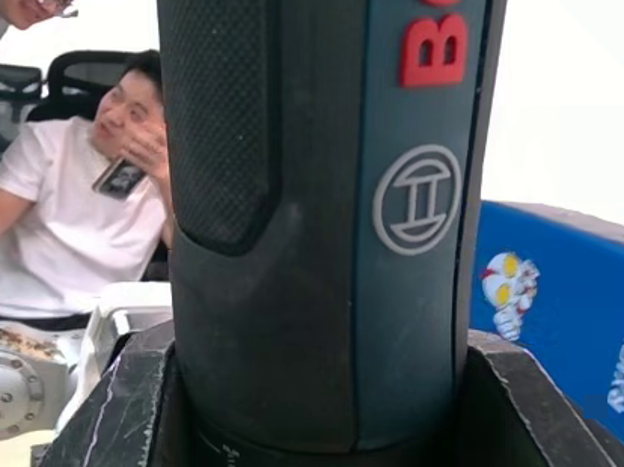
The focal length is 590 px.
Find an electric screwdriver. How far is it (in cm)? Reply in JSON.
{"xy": [327, 39], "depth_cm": 5.4}
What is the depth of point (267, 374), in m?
0.064
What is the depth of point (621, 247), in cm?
55.0
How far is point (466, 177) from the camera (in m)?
0.061
